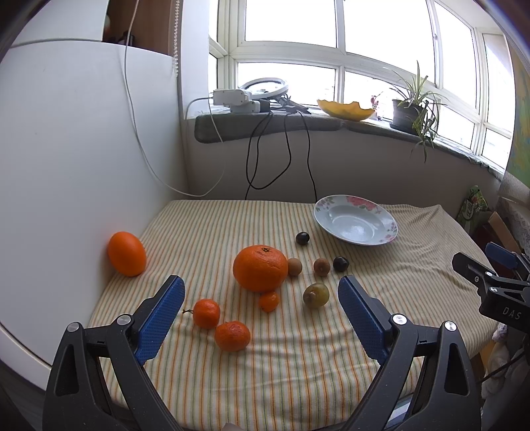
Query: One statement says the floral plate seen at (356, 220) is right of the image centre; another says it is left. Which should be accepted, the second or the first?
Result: the first
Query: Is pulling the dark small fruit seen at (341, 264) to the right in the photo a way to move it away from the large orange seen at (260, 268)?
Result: yes
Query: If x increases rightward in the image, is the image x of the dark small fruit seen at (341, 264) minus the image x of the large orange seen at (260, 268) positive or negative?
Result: positive
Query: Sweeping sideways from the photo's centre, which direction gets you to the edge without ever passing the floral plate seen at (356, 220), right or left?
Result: left
